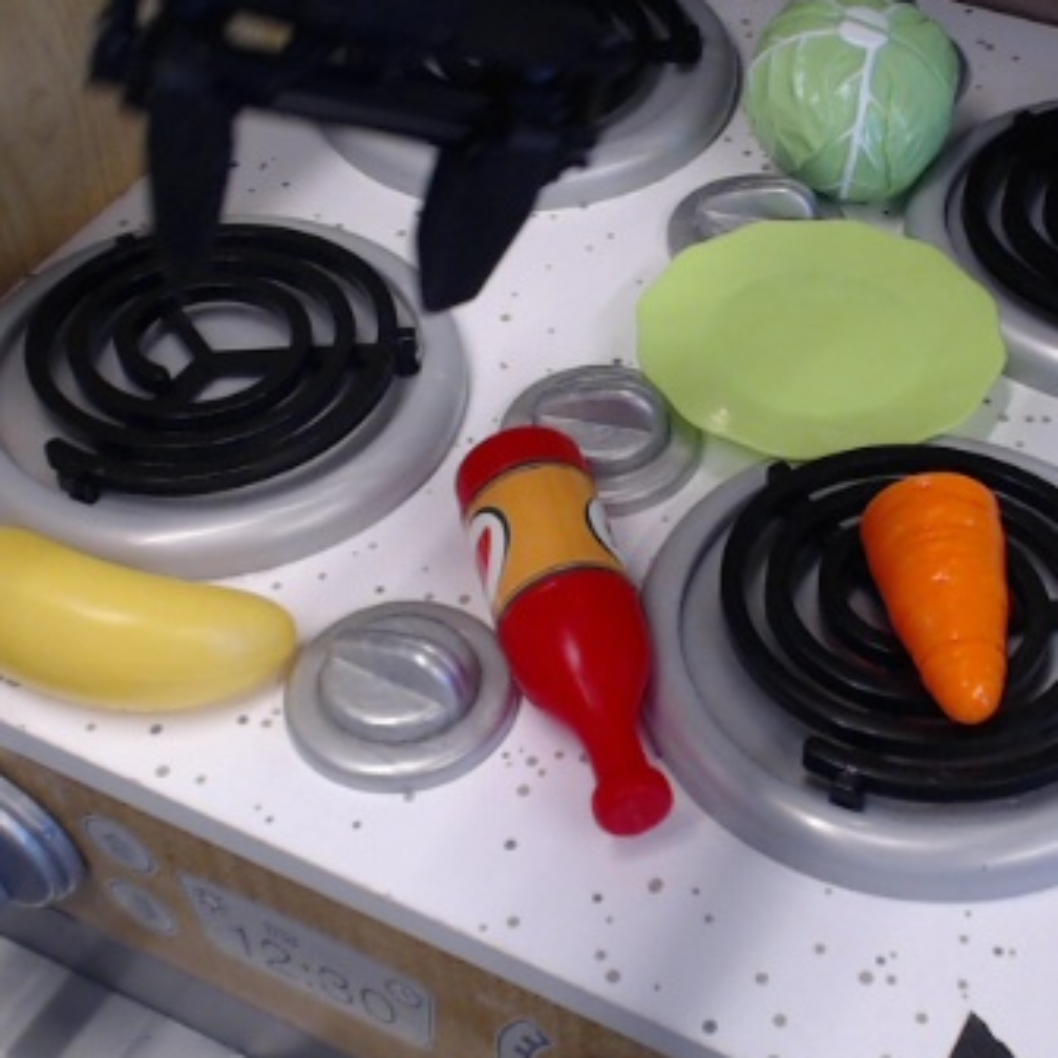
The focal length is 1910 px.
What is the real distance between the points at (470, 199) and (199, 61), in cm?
6.1
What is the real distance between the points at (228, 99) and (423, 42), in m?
0.04
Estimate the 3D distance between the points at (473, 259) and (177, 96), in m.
0.07
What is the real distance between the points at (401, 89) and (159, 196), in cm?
5.2
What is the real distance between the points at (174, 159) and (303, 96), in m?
0.03
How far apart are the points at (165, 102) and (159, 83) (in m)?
0.004
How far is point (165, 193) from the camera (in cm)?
37.5
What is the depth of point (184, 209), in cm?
37.9
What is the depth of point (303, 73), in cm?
37.2
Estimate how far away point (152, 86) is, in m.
0.37
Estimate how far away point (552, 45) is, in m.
0.37
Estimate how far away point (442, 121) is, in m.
0.38
